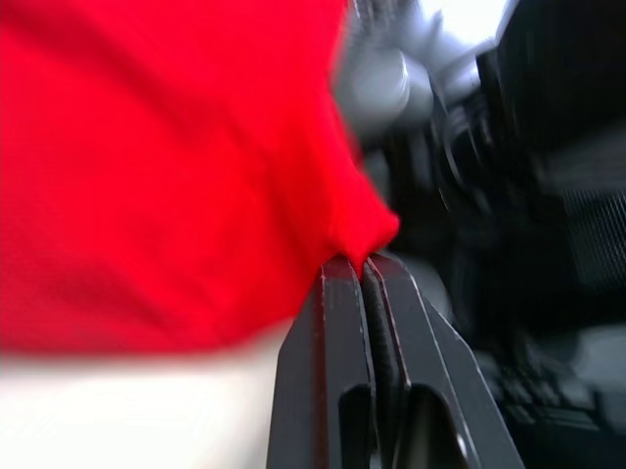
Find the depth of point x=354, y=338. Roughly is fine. 6 centimeters from the camera.
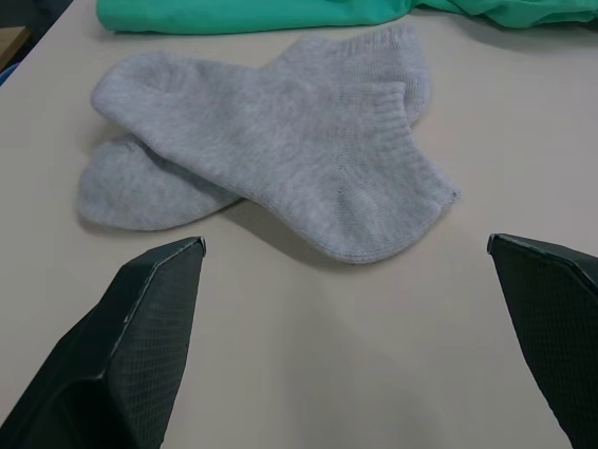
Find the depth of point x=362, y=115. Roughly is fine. 21 centimeters from the camera.
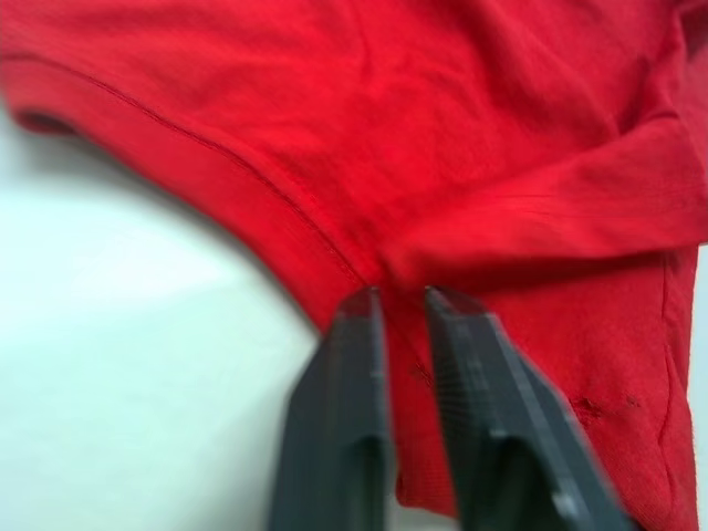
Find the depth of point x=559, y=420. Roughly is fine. 6 centimeters from the camera.
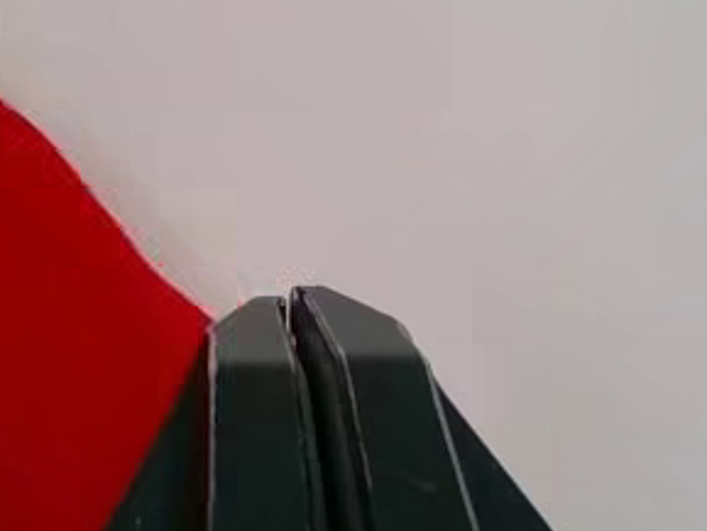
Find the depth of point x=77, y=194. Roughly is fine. 16 centimeters from the camera.
